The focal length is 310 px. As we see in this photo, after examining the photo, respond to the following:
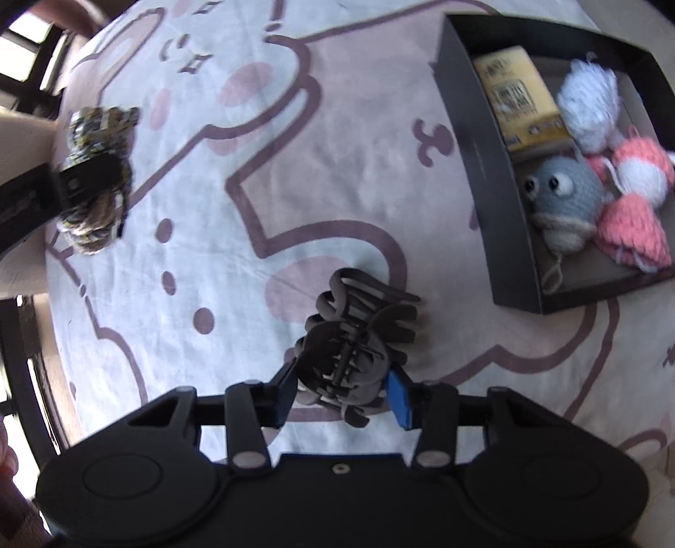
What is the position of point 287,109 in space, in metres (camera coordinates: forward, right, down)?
(0.221, -0.046, -0.148)

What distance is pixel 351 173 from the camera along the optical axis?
0.214m

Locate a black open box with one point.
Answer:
[498,190]

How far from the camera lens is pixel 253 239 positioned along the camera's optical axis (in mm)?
232

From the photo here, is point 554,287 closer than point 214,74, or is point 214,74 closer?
point 554,287

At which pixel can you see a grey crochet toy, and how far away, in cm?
(561, 198), 14.4 cm

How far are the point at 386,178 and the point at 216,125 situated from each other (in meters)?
0.162

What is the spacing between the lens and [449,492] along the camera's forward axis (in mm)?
46

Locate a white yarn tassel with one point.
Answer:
[591, 106]

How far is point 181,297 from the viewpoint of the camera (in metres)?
0.253

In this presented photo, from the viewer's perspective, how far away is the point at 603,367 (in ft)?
0.576

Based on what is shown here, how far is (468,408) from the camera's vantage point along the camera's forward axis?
8.4cm

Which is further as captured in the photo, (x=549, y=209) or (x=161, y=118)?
(x=161, y=118)

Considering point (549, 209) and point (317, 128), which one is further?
point (317, 128)

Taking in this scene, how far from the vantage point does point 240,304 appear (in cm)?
23.9

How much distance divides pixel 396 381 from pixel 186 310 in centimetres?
21.1

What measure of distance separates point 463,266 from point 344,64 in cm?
18.9

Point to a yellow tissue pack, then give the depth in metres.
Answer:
(519, 97), 0.151 metres

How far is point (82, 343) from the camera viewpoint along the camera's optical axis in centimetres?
29.8

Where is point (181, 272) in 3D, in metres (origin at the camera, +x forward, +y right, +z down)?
(0.251, -0.143, -0.017)

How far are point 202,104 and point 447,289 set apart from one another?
10.79 inches
